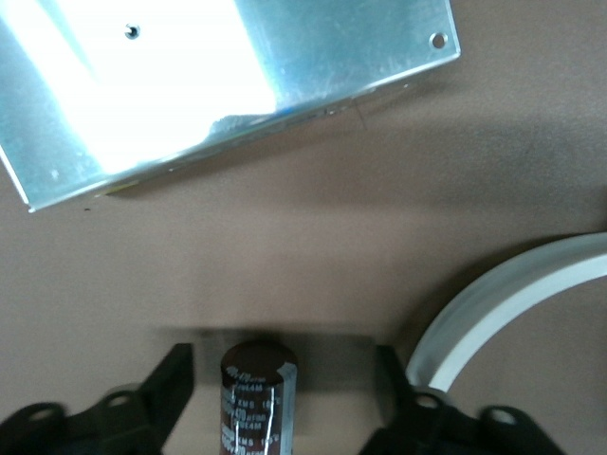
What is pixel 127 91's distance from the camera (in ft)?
0.321

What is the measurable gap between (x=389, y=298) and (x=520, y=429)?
6.4 centimetres

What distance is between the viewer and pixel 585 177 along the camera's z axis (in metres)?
0.135

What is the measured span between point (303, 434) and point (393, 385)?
7.0 centimetres

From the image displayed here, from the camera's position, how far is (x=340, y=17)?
3.61 inches

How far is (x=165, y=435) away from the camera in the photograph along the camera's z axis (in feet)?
0.415

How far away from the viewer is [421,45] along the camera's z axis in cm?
9.3

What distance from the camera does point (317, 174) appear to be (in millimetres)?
140

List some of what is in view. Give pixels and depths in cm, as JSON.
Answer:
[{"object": "dark brown electrolytic capacitor", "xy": [258, 397], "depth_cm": 13.2}]

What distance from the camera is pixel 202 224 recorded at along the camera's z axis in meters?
0.147

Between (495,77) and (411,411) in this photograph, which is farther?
(495,77)

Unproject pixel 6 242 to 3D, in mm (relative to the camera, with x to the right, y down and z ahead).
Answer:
(-125, 4, 152)

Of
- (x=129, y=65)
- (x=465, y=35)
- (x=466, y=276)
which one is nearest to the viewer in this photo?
(x=129, y=65)

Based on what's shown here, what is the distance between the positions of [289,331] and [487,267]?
85 mm

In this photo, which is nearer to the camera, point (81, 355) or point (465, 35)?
point (465, 35)

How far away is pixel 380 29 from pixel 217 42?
0.137ft

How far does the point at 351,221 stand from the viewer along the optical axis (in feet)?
0.472

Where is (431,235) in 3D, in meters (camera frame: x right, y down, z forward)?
(0.049, 0.002, 0.143)
